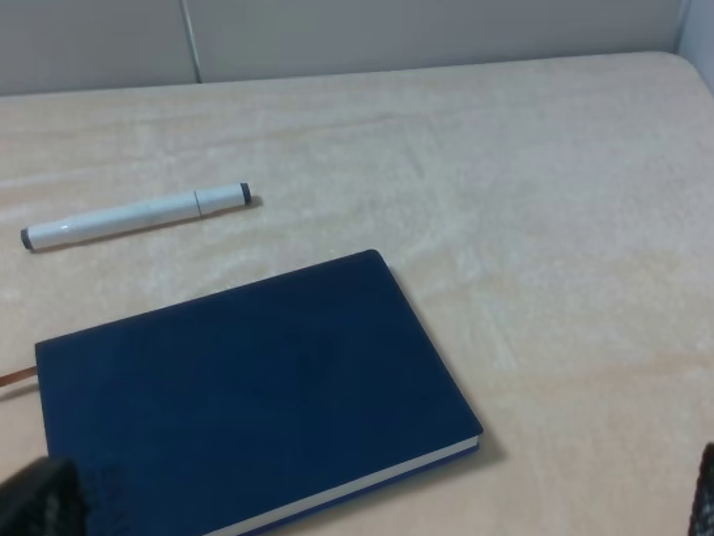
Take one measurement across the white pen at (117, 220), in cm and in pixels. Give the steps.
True size ≈ 14.6 cm
Endpoints: (23, 240), (248, 193)
Size in pixels = √((248 - 23)² + (240 - 193)²) = 230 px
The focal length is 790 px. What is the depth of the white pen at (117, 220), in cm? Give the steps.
Depth = focal length · true size / size in pixels = 790 · 14.6 / 230 = 50.1 cm
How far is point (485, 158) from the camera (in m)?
0.577
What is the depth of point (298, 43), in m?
0.628
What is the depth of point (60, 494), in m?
0.108
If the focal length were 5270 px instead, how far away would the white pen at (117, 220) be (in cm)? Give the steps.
Depth = focal length · true size / size in pixels = 5270 · 14.6 / 230 = 334.5 cm
